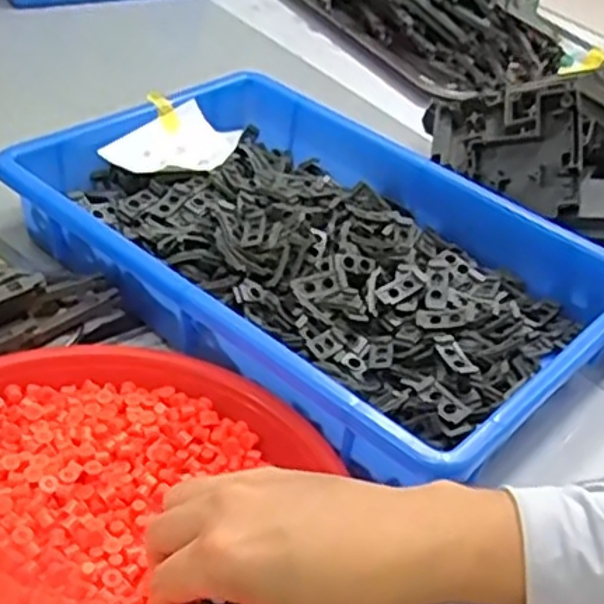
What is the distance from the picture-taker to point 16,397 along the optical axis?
1.371 feet

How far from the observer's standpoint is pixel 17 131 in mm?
701

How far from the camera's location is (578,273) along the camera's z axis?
541 millimetres

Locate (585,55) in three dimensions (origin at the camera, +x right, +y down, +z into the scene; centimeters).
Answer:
(32.2, -27.5, 94.9)

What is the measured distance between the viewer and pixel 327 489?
30.1 cm

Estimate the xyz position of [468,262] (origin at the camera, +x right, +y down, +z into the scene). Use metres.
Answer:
(0.117, -0.025, 0.567)

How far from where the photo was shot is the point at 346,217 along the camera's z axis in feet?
1.843

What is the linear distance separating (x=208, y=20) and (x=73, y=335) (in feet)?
1.910

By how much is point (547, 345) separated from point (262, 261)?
197mm

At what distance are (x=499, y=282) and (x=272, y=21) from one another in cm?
53.2

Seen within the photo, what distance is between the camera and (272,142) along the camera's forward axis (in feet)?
2.225

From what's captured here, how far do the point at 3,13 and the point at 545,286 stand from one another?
2.072ft

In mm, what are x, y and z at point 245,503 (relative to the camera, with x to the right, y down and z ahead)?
(-22, 78, 297)

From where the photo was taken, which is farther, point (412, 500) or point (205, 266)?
point (205, 266)

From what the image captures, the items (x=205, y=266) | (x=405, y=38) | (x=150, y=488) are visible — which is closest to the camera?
(x=150, y=488)

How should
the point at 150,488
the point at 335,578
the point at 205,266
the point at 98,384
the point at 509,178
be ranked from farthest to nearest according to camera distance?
the point at 509,178 > the point at 205,266 > the point at 98,384 > the point at 150,488 > the point at 335,578

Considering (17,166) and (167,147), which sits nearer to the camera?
(17,166)

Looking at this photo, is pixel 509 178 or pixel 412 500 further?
pixel 509 178

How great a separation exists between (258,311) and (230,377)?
5.7 cm

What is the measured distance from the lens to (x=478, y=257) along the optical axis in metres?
0.591

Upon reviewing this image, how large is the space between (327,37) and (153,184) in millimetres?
444

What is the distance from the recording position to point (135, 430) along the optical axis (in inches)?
16.20

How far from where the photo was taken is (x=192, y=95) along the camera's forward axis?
644 millimetres
